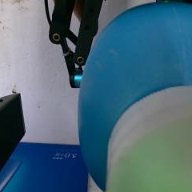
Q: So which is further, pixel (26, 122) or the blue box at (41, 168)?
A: My answer is pixel (26, 122).
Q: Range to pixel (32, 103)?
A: About 261 millimeters.
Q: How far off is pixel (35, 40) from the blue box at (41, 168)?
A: Looks like 172 millimeters.
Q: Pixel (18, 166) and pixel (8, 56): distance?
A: The distance is about 152 millimeters.
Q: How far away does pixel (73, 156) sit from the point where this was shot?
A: 250 millimeters or so.
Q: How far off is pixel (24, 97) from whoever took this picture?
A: The depth is 258 millimeters.
